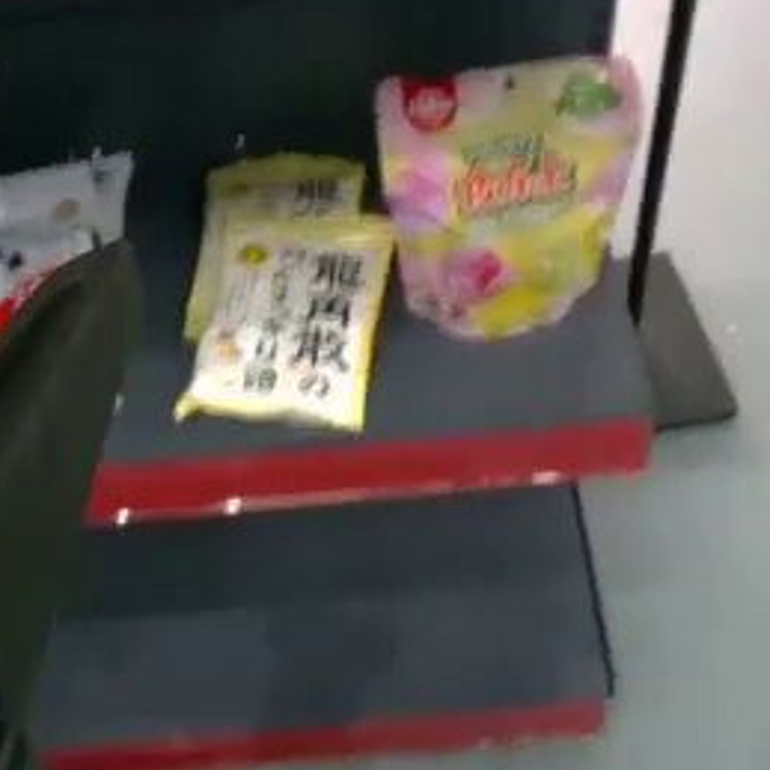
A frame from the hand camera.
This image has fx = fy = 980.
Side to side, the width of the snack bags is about 0.117 metres.
